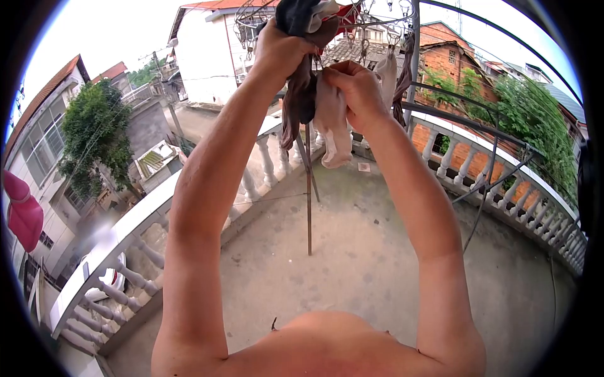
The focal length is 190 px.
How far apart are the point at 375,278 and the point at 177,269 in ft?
5.03

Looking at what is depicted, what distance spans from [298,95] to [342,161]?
14.3 cm

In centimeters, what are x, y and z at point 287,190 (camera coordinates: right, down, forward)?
(-11.3, 2.4, 196.8)

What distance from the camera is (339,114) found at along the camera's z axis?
0.27 m

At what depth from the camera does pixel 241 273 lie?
1.44 meters

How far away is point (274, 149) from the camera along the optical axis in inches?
70.58

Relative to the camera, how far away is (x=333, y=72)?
0.754ft

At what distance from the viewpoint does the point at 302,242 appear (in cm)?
160.3

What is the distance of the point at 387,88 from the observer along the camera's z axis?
0.980 feet

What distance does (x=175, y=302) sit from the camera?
146 millimetres

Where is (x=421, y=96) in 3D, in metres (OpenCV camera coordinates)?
(3.890, -2.912, 4.699)

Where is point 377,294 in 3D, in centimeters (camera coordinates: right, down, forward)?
(60.2, 82.0, 123.3)

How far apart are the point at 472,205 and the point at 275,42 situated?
2.86 metres

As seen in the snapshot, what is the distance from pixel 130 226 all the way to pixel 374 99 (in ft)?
4.33

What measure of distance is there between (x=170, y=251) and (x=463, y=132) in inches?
86.26

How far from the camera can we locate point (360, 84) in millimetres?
215

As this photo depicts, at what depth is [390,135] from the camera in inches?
8.84
